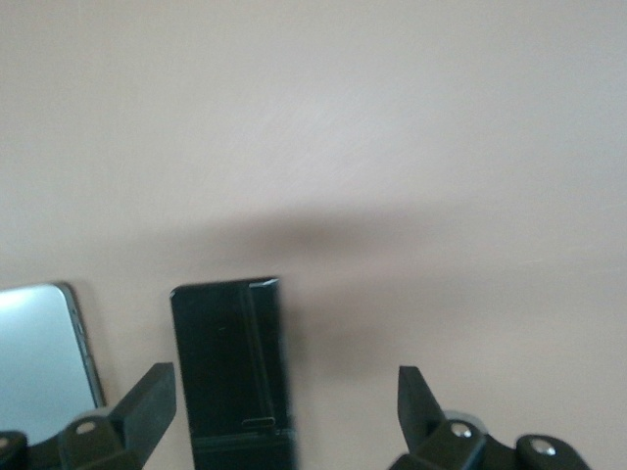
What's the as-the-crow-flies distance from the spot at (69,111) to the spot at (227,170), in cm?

Roughly 10.7 cm in a straight line.

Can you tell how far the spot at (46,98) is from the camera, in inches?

9.3 in from the camera.

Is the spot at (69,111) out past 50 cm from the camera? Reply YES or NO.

NO

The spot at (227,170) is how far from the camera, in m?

0.242 m.

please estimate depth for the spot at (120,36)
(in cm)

Its depth is about 23.2 cm.

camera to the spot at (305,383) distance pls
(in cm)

26.0 cm, roughly.

